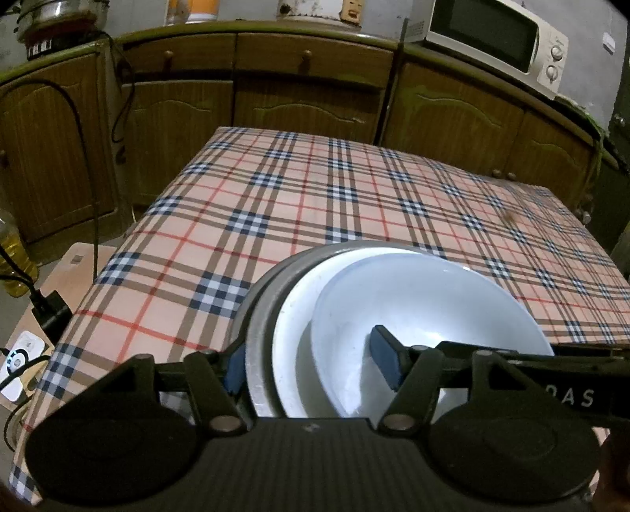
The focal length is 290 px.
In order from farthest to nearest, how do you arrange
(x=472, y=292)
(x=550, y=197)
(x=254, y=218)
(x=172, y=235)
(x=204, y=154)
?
(x=550, y=197)
(x=204, y=154)
(x=254, y=218)
(x=172, y=235)
(x=472, y=292)

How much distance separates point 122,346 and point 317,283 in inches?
5.23

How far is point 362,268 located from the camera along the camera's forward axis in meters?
0.151

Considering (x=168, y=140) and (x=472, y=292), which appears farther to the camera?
(x=168, y=140)

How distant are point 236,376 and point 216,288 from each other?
0.122 m

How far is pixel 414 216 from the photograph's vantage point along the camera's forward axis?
1.181 ft

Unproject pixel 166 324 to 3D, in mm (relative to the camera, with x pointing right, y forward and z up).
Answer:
(-100, 180, -37)

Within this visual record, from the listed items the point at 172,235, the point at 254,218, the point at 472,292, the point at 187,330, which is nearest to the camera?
the point at 472,292

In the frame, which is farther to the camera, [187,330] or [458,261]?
[458,261]

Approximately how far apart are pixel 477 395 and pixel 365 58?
687 millimetres

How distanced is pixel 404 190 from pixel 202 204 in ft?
0.924

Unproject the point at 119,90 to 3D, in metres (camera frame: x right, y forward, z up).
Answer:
(-0.566, 0.593, 0.517)

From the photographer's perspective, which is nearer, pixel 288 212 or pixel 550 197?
pixel 288 212

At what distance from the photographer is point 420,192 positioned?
1.363 feet

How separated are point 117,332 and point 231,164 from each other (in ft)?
0.941

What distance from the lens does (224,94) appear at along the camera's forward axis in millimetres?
611

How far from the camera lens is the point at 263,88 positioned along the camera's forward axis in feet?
1.999

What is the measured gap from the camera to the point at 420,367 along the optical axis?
0.286ft

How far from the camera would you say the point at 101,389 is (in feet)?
0.210

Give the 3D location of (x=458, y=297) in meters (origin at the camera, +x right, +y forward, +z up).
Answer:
(0.088, 0.164, -0.018)

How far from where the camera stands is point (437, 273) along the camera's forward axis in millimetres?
166

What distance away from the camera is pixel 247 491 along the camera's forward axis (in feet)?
0.130

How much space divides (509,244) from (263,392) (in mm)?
407
